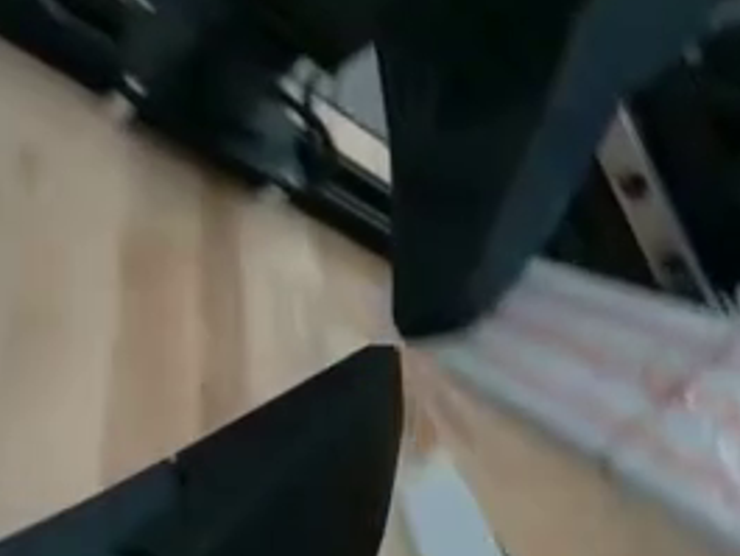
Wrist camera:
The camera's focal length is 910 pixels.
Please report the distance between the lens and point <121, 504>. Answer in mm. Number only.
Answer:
73
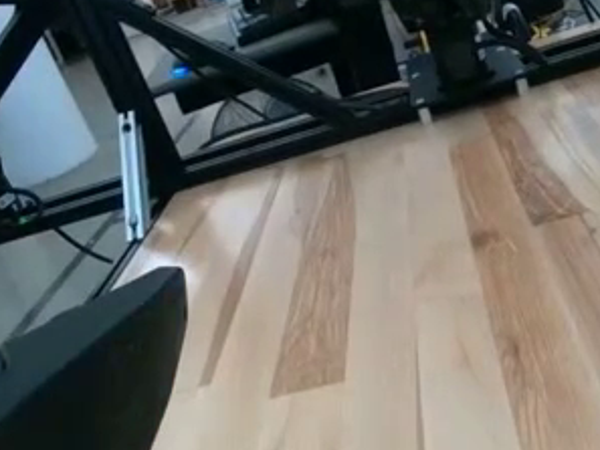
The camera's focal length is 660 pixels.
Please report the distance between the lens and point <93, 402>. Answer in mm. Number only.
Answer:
80
